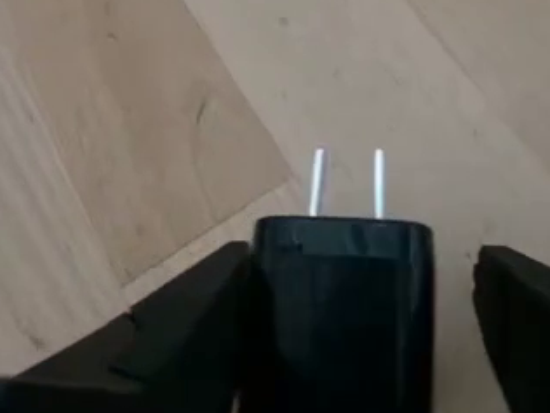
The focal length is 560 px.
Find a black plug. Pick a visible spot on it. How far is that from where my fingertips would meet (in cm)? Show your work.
Where the fingertips would meet: pixel (362, 261), depth ≈ 10.9 cm
Black plug: pixel (340, 314), depth ≈ 9.0 cm
Ahead = object depth - fingertip depth = 9.0 - 10.9 = -1.9 cm
Right of the fingertips ≈ -0.5 cm
Down from the fingertips ≈ 0.5 cm
Total distance = sqrt(ahead^2 + right^2 + down^2) = sqrt((-1.9)^2 + (-0.5)^2 + 0.5^2) = 2.0 cm
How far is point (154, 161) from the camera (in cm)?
13.8
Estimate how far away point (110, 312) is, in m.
0.128
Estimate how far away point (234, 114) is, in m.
0.139
